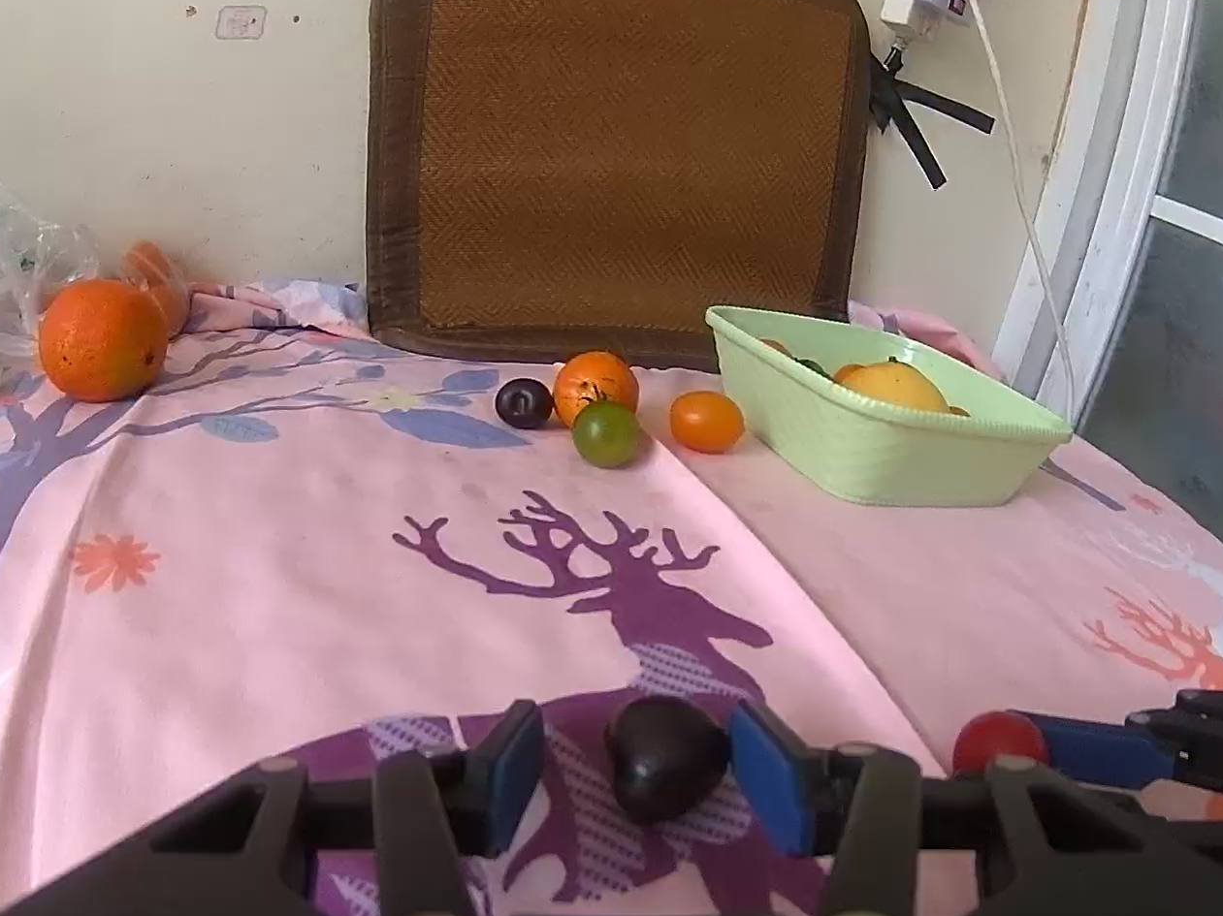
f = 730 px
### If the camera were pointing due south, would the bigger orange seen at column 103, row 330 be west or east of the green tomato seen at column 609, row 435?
East

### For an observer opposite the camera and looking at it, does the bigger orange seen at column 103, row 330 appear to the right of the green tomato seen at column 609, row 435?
Yes

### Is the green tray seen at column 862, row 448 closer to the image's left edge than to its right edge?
No

